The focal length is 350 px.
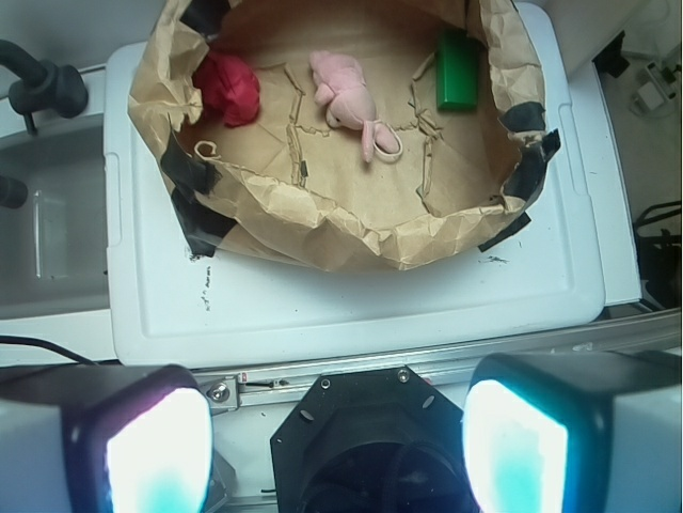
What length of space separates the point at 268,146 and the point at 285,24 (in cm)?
11.0

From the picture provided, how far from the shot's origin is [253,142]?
1.038 ft

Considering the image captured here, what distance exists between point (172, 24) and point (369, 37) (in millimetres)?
184

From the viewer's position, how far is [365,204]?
1.024 ft

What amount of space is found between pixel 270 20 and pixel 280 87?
5.6 centimetres

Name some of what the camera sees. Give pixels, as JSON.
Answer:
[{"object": "bunny", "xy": [344, 92]}]

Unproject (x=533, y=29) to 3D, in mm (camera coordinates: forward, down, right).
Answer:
(319, -226, 204)

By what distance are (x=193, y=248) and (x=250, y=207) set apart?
0.457 ft

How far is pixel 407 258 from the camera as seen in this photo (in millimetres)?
197

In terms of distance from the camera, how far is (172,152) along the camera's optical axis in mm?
199

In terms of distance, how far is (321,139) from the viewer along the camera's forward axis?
1.040 feet

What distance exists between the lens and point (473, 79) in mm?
301

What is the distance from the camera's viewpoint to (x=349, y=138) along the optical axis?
31.7 centimetres

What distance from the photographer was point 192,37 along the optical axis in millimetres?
216

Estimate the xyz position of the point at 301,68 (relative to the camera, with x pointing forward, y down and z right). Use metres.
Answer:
(0.321, -0.178, -0.021)
